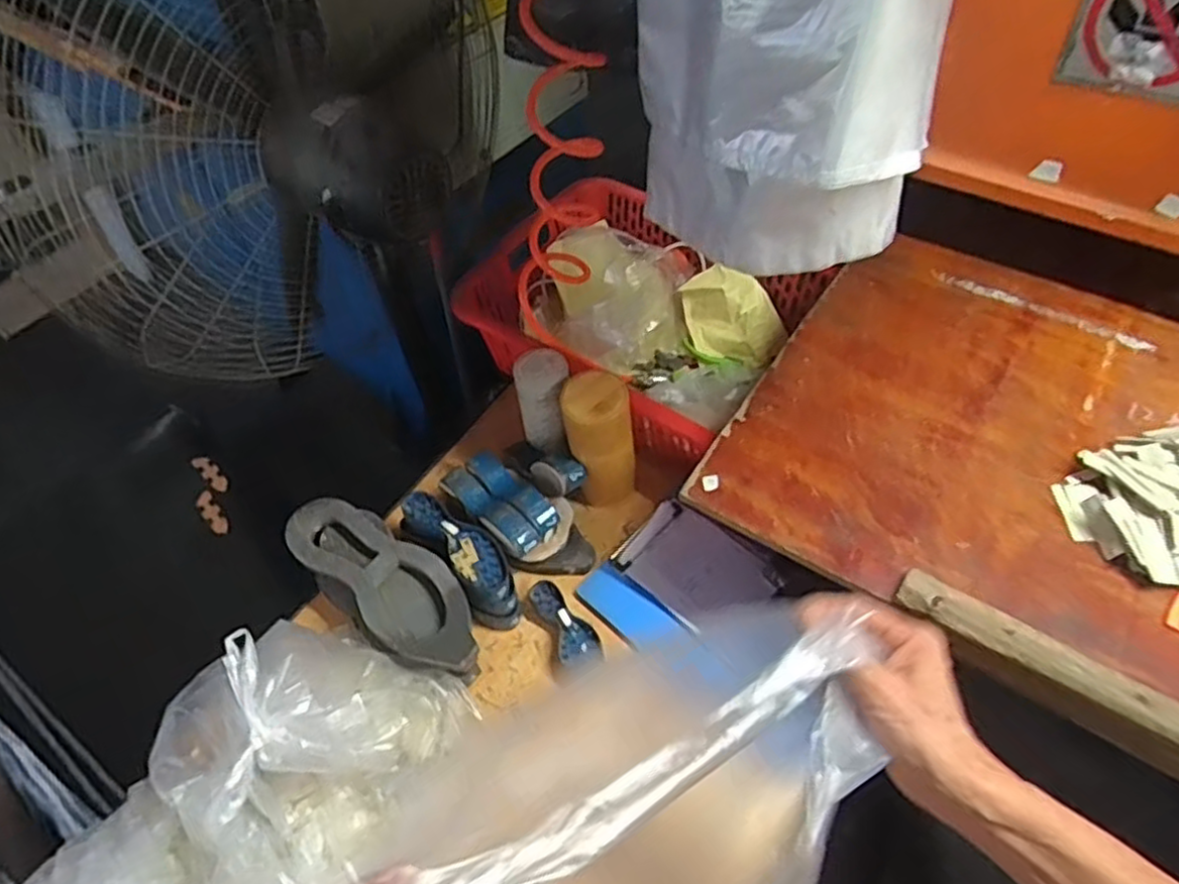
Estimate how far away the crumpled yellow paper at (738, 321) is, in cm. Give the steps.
Edge pixels: (683, 316), (780, 317)
Physical span ~ 14.0 cm
Apparent span = sqrt((780 - 683)**2 + (317 - 316)**2) = 97 px
Focal length ~ 720 px
Distance from the camera = focal length * physical span / apparent span = 720 * 14.0 / 97 = 103.9 cm
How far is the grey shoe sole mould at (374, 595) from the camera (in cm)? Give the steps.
Edge pixels: (286, 523), (478, 652)
Physical span ~ 27.3 cm
Apparent span = sqrt((478 - 286)**2 + (652 - 523)**2) = 231 px
Distance from the camera = focal length * physical span / apparent span = 720 * 27.3 / 231 = 85.1 cm
